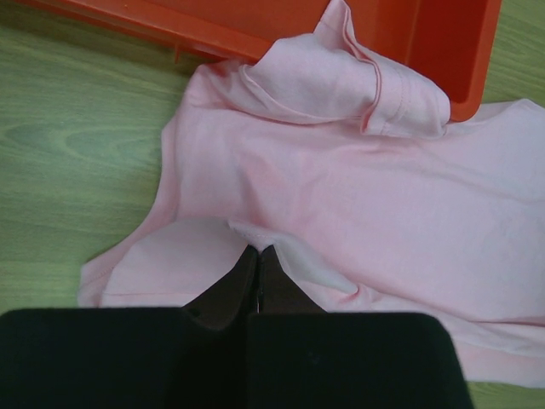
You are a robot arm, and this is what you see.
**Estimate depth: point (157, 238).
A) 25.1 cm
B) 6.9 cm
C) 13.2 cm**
A)

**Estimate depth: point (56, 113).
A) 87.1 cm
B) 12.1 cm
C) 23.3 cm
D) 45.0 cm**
C)

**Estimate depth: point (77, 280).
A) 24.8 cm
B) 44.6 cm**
A)

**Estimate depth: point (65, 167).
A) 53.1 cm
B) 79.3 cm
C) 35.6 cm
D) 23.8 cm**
D)

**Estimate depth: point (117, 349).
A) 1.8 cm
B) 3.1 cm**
B)

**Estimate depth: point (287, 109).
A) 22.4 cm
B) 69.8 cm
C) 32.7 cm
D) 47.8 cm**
A)

